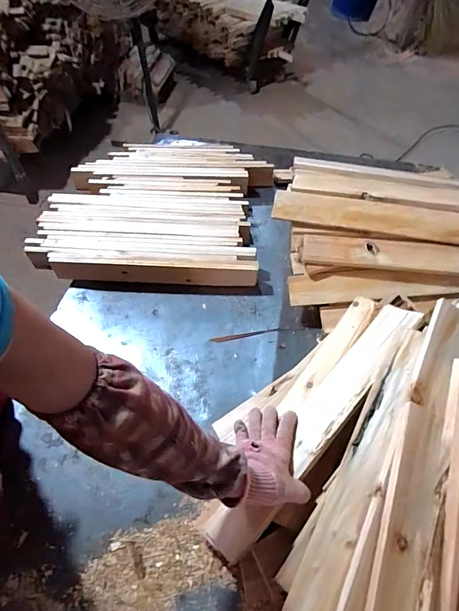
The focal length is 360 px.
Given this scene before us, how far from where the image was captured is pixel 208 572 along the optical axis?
558 millimetres

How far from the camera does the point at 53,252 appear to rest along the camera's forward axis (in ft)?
2.770

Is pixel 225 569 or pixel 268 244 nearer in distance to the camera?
pixel 225 569

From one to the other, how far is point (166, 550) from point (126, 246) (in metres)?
0.628

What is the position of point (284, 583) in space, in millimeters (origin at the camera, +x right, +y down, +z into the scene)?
(74, 372, 485)

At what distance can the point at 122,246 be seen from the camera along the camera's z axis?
0.872 meters

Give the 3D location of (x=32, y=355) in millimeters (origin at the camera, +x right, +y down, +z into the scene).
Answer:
(-153, 39, 280)

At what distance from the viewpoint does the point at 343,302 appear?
794mm

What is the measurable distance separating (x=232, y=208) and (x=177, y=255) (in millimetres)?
218

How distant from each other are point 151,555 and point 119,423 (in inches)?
14.60

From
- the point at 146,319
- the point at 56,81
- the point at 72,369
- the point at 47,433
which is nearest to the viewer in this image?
the point at 72,369

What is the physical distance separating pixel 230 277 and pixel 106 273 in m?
0.294

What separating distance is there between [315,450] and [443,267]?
0.473m

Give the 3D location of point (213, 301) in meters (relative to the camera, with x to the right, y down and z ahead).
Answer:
(-0.038, -0.010, 0.872)

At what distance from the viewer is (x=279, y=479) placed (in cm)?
50.5

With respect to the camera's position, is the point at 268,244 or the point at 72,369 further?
the point at 268,244

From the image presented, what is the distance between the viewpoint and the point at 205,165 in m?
1.065

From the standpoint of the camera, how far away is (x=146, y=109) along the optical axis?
254.5 centimetres

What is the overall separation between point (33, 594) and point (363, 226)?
2.902ft

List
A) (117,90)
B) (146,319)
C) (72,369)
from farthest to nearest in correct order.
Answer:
(117,90)
(146,319)
(72,369)

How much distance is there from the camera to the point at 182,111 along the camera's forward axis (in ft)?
8.104

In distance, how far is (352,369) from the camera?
62.3 cm

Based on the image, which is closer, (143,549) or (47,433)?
(143,549)
